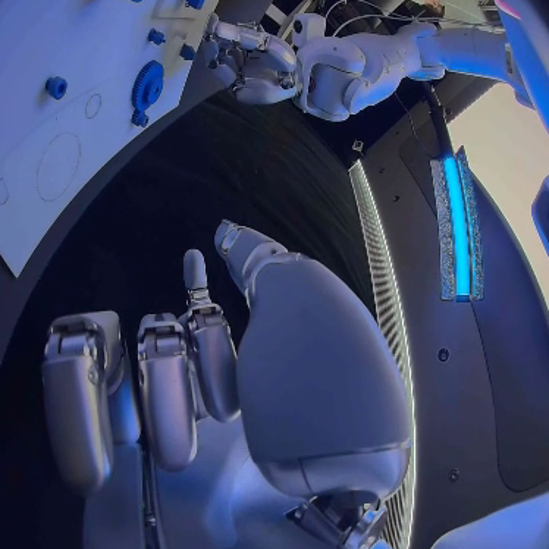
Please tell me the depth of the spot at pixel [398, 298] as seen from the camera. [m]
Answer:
Depth: 1.580 m.
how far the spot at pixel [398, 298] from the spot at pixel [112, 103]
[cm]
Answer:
Looks like 194.6 cm.
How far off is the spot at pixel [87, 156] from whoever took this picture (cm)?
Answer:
Somewhere near 15.6 cm.
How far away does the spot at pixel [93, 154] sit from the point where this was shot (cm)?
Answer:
Roughly 16.7 cm.
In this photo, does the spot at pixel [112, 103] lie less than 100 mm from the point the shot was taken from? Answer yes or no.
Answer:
no
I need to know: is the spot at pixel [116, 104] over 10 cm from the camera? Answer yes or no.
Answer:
yes
